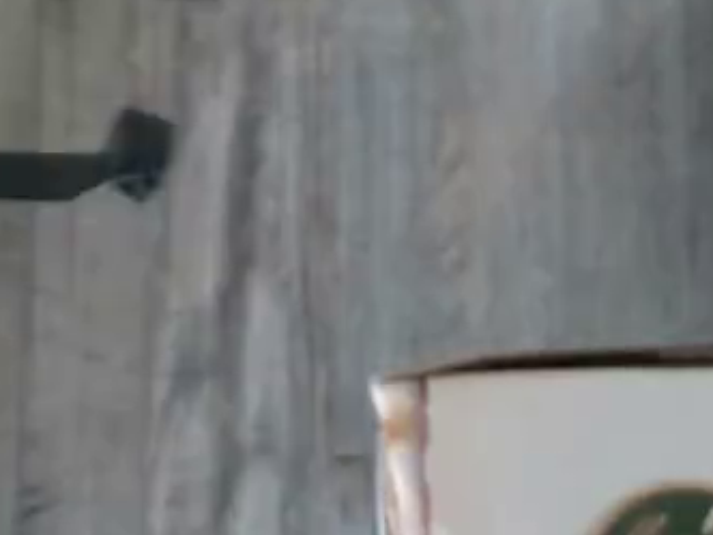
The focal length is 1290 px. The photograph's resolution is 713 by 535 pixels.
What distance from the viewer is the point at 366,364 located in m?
0.49

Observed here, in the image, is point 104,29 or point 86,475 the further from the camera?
point 104,29

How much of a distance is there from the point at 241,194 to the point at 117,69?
0.229 ft

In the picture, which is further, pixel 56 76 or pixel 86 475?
pixel 56 76

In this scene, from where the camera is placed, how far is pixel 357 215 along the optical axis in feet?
1.64

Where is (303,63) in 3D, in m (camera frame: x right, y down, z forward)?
(-0.020, -0.079, 0.513)

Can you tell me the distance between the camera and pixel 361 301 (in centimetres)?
49.2

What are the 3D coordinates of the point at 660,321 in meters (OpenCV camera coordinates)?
(0.115, 0.020, 0.487)

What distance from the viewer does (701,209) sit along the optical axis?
0.49 m

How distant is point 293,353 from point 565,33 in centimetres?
16.3

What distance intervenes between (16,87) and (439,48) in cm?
16.5

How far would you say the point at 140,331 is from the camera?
0.49 meters

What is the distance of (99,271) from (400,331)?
0.385ft

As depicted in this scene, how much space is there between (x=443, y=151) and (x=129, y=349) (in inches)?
5.58

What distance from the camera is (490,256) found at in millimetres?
494

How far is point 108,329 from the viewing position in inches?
19.51

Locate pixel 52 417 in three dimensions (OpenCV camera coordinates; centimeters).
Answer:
(-11.4, 5.7, 49.0)

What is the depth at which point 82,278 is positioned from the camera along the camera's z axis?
1.642ft

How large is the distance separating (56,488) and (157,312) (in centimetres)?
7.6

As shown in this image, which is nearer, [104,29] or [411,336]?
[411,336]

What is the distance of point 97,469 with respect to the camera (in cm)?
48.5
